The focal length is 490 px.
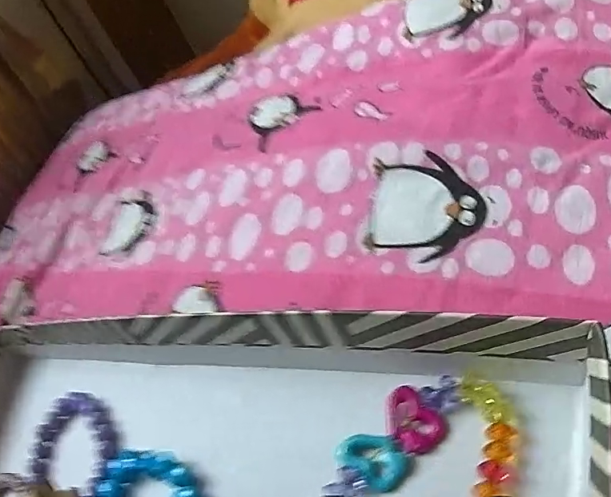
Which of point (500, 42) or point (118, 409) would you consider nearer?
point (118, 409)

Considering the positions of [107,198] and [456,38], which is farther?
[107,198]

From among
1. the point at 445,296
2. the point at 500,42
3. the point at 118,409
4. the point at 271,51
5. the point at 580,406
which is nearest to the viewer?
the point at 580,406

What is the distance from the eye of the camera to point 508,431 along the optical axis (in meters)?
0.134

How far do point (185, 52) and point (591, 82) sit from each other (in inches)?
26.11

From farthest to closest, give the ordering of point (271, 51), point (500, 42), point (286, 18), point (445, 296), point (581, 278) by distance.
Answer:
point (286, 18)
point (271, 51)
point (500, 42)
point (445, 296)
point (581, 278)

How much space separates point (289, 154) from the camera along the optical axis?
0.865ft

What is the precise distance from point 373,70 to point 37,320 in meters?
0.266

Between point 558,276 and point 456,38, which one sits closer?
point 558,276

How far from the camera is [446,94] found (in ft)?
0.768

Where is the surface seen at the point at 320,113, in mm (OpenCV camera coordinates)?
(6, -77, 274)

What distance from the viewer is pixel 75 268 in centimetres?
32.0

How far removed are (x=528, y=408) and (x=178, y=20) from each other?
753mm

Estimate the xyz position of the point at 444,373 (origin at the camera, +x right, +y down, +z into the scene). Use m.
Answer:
(0.046, 0.041, 0.155)

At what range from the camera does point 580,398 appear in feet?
0.431

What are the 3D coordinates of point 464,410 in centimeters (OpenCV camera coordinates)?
(5.1, 5.2, 14.8)

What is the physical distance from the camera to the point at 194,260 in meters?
0.258

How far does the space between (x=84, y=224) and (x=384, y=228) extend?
0.237m

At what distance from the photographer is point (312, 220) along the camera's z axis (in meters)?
0.231

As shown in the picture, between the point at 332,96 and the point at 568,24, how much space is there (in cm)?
13.5

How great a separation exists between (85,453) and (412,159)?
205mm

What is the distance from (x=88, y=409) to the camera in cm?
21.8

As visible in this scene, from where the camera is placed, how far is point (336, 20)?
1.034ft
